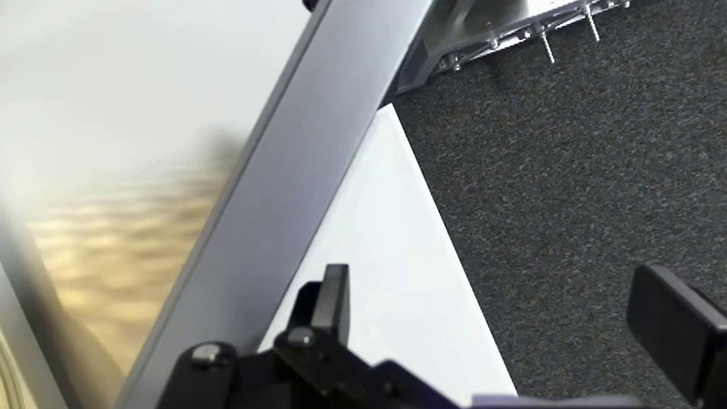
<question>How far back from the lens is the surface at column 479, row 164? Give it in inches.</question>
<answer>54in.</answer>
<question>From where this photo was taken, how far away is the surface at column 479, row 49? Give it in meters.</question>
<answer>1.14m.</answer>
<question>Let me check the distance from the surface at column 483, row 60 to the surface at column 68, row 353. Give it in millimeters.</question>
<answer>1232mm.</answer>
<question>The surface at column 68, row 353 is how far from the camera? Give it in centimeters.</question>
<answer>39cm.</answer>
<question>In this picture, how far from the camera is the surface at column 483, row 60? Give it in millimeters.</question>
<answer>1378mm.</answer>
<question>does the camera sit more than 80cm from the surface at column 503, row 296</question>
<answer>Yes.</answer>
